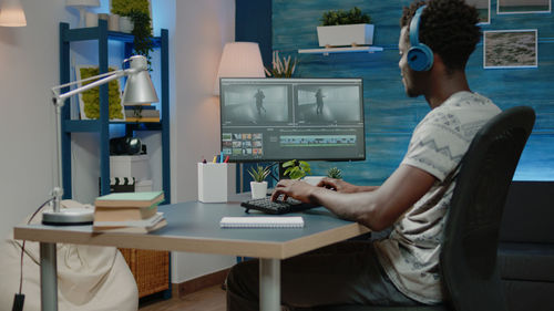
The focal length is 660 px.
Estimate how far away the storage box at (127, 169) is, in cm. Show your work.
Endpoints: (109, 169), (150, 167)
Actual size ~ 25.0 cm
Apparent size = sqrt((150 - 109)**2 + (169 - 167)**2) = 41 px
Depth = focal length * actual size / apparent size = 660 * 25.0 / 41 = 402.4 cm
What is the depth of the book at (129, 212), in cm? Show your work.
Endpoints: (94, 214), (156, 213)
Actual size ~ 16.2 cm
Apparent size = sqrt((156 - 94)**2 + (214 - 213)**2) = 62 px
Depth = focal length * actual size / apparent size = 660 * 16.2 / 62 = 172.5 cm
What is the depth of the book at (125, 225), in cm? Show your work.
Endpoints: (93, 230), (165, 219)
Actual size ~ 19.1 cm
Apparent size = sqrt((165 - 93)**2 + (230 - 219)**2) = 73 px
Depth = focal length * actual size / apparent size = 660 * 19.1 / 73 = 172.7 cm
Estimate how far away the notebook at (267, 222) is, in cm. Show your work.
Endpoints: (219, 222), (304, 222)
Actual size ~ 23.0 cm
Apparent size = 304 - 219 = 85 px
Depth = focal length * actual size / apparent size = 660 * 23.0 / 85 = 178.6 cm
